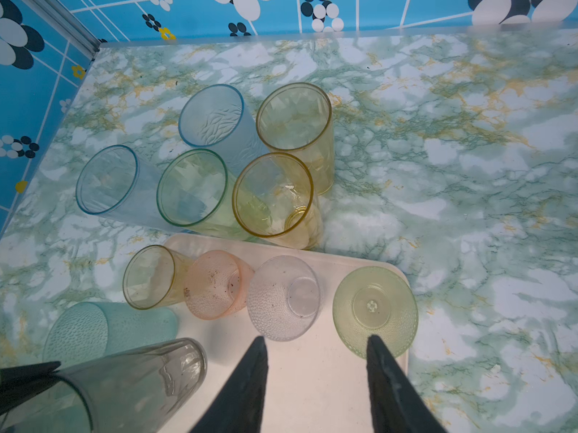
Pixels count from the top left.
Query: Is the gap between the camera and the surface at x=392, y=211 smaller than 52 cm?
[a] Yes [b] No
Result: a
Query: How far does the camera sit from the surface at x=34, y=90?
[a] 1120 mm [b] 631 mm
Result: b
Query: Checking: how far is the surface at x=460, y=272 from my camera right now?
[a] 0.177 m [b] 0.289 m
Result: b
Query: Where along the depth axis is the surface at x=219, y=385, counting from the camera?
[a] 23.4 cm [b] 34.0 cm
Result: b
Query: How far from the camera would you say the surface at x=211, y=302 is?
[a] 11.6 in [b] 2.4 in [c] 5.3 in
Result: a
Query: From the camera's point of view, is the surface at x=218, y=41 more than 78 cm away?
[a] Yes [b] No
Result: b
